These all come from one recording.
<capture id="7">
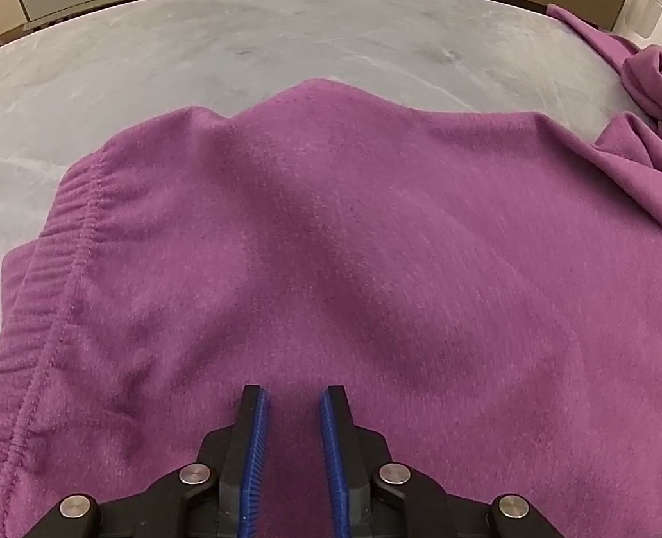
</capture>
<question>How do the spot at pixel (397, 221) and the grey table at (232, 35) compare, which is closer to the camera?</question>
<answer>The spot at pixel (397, 221)</answer>
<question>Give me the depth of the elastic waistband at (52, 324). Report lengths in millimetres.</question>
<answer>110 millimeters</answer>
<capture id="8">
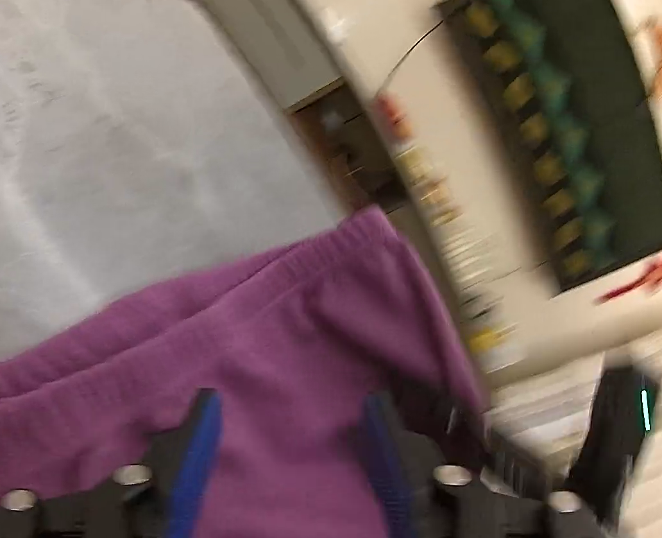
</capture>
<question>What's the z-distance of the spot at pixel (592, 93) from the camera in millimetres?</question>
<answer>1151 millimeters</answer>
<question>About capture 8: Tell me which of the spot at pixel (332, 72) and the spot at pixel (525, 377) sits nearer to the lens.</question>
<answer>The spot at pixel (332, 72)</answer>
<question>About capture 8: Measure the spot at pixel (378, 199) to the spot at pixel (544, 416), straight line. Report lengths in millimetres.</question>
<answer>1289 millimeters</answer>
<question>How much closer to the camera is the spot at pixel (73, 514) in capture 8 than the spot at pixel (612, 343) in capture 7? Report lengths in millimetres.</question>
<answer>84 millimeters</answer>
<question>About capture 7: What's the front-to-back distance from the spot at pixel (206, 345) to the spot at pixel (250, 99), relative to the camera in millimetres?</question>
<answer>73 millimeters</answer>
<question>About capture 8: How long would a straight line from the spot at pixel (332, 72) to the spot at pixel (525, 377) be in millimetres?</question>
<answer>1763 millimeters</answer>
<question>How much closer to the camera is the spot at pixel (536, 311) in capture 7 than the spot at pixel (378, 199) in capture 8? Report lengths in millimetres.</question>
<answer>1329 millimeters</answer>
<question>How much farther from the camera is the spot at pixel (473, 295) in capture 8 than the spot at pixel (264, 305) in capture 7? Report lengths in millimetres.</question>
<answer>1567 millimeters</answer>
